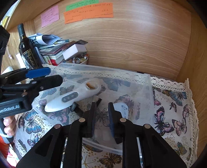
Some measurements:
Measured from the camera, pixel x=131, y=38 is 0.233 metres away.
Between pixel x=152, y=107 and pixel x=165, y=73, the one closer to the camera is pixel x=152, y=107.
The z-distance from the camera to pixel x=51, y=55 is 0.252 metres.
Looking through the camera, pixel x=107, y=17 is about 0.199 metres away.
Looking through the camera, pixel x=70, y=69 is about 0.267 metres away.
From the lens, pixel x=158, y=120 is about 0.147 metres away.
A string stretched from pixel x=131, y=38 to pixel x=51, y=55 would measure 0.306 metres.
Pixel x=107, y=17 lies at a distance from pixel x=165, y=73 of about 0.319 metres.
